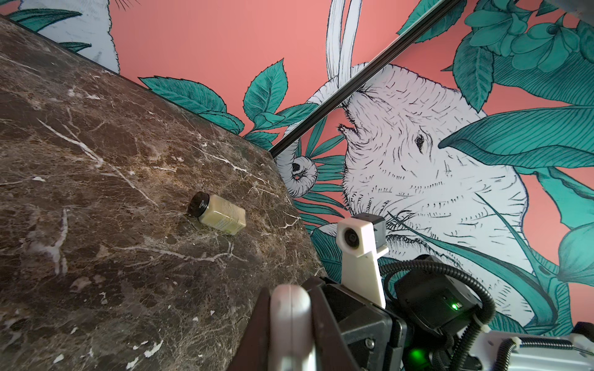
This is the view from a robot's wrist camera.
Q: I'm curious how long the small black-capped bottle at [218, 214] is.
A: 10.9 cm.
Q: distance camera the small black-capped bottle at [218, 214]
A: 37.8 cm or so.
